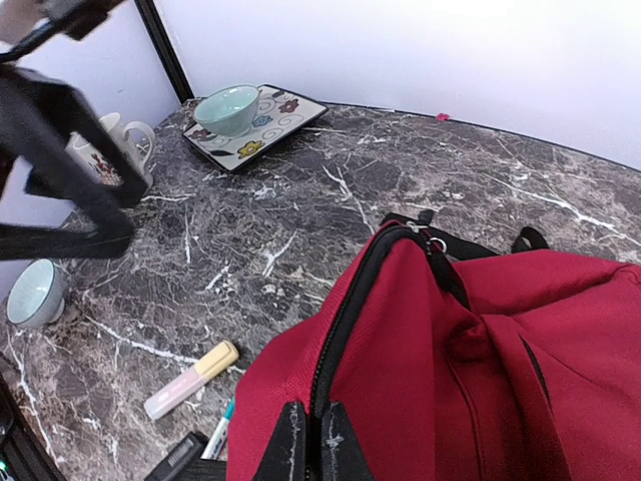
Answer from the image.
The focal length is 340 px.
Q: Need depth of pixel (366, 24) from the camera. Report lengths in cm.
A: 47.5
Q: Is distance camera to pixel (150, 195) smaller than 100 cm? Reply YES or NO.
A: YES
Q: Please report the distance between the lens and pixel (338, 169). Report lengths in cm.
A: 47.6
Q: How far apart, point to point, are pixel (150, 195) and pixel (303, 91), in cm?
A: 35.7
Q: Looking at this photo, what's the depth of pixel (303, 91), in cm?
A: 64.4
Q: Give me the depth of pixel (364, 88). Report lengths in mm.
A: 576
